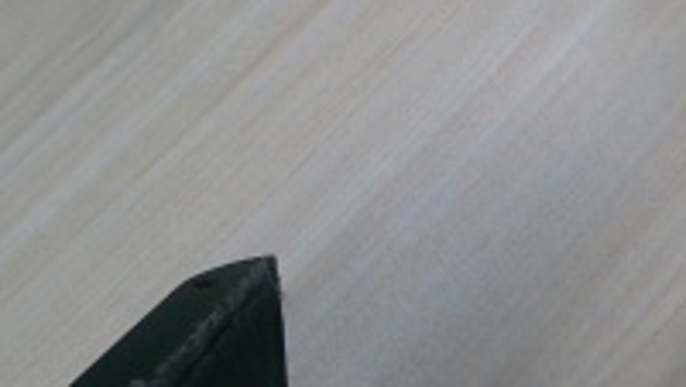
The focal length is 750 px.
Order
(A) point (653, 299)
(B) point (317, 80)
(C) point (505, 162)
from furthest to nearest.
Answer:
(B) point (317, 80)
(C) point (505, 162)
(A) point (653, 299)

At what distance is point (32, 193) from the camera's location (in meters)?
0.182

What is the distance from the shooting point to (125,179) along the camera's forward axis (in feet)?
0.582

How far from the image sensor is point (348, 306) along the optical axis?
5.91 inches

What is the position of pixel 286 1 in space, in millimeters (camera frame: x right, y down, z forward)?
(-12, -46, 189)

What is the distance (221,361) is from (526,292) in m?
0.076

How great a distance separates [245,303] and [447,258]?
2.62 inches

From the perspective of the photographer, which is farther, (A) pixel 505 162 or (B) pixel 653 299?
(A) pixel 505 162

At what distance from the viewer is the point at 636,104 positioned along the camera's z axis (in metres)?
0.153

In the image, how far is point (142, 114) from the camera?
18.4 cm

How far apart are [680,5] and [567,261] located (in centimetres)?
6.8

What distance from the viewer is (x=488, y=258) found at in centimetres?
14.7

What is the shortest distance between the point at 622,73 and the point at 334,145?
65 mm

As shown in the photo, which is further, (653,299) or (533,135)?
(533,135)

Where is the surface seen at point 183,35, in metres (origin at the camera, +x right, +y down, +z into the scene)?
(-0.036, -0.037, 0.192)

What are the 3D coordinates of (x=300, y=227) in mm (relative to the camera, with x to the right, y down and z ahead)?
(-8, 7, 161)

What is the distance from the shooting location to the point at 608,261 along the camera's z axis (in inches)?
5.49

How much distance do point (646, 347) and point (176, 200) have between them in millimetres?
104

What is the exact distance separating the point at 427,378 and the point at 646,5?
9.8cm

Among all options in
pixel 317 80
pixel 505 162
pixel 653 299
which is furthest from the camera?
pixel 317 80

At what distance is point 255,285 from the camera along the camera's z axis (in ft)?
0.308

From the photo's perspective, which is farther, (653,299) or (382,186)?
(382,186)

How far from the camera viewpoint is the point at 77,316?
16.5cm
